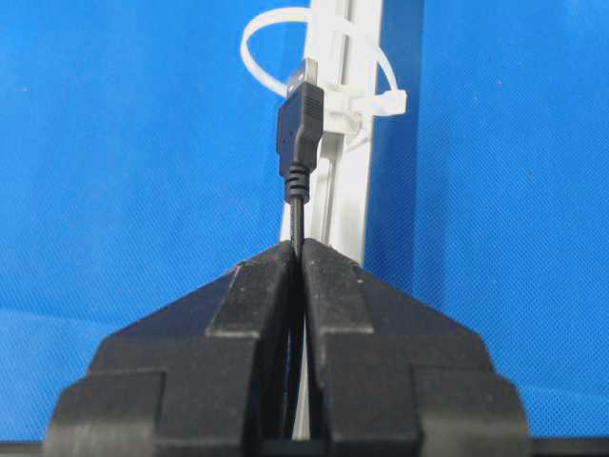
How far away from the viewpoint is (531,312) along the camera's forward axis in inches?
9.19

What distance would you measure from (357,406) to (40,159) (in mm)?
220

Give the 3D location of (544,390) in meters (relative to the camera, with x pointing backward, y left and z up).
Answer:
(-0.222, -0.088, -0.055)

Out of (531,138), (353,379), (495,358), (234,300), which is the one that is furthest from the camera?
(531,138)

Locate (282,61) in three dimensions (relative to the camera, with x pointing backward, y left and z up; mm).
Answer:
(-276, 8, 78)

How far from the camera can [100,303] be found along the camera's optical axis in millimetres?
229

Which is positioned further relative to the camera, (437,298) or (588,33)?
(588,33)

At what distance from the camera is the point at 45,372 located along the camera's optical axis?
218 mm

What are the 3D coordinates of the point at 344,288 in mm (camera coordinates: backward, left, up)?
(-109, -8, -9)

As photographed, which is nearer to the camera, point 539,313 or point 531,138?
point 539,313

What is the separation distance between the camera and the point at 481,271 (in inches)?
9.41

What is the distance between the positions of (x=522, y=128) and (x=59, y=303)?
0.660 ft

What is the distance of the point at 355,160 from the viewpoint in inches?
8.91

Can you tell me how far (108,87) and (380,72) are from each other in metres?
0.12

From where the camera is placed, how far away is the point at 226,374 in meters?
0.07

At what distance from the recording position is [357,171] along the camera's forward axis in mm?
225

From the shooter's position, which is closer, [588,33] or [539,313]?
[539,313]

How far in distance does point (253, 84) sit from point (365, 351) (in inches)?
8.28

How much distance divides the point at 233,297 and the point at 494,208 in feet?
0.57

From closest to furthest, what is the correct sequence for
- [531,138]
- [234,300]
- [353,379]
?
1. [353,379]
2. [234,300]
3. [531,138]

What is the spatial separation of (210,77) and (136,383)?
0.719ft

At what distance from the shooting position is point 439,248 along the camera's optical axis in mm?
242

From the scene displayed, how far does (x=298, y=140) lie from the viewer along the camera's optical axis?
0.17 meters
